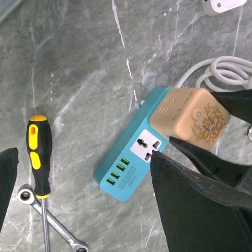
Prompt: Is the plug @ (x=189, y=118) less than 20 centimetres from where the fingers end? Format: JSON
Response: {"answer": true}

